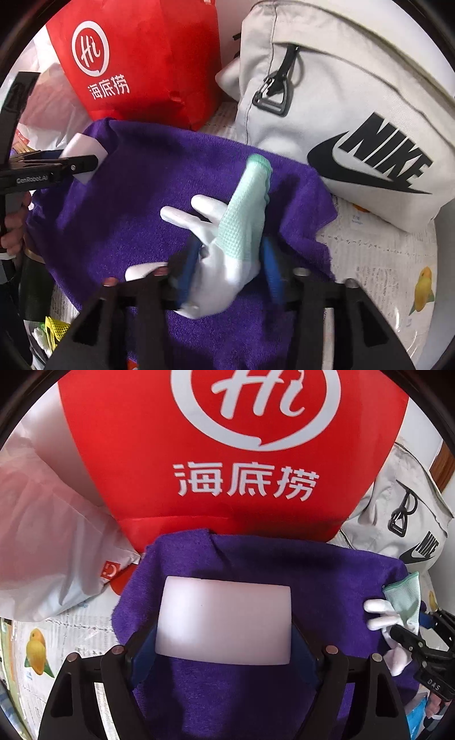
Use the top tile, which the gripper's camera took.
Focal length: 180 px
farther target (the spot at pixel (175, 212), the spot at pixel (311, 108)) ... The spot at pixel (175, 212).
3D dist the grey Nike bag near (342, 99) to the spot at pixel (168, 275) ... 0.156 meters.
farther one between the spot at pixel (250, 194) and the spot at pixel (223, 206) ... The spot at pixel (223, 206).
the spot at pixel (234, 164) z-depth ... 0.162 meters.
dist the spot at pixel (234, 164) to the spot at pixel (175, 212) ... 0.069 meters.
